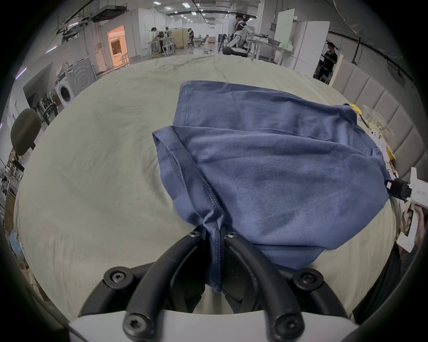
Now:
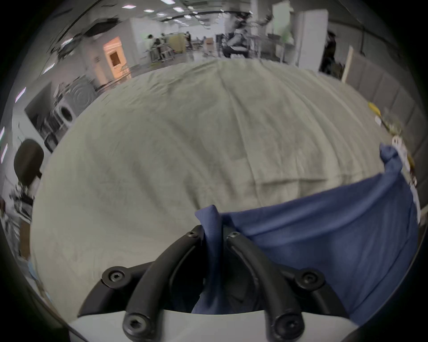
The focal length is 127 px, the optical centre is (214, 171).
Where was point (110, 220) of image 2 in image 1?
[125, 118]
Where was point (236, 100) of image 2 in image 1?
[225, 75]
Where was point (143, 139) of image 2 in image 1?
[158, 86]
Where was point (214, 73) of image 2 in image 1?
[213, 61]
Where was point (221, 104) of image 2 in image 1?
[214, 76]
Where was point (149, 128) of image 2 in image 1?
[163, 82]
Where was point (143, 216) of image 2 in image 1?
[155, 111]
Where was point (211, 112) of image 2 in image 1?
[207, 78]
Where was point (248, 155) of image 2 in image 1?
[226, 94]
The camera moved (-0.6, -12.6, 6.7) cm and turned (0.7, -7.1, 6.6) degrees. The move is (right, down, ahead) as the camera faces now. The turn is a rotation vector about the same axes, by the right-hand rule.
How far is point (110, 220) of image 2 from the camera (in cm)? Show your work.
Match in image 1: (125, 118)
Lens distortion: too large to triangulate
Depth ≈ 11.2 cm
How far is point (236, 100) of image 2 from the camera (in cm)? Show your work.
Match in image 1: (225, 75)
Lens distortion: too large to triangulate
Depth ≈ 21.0 cm
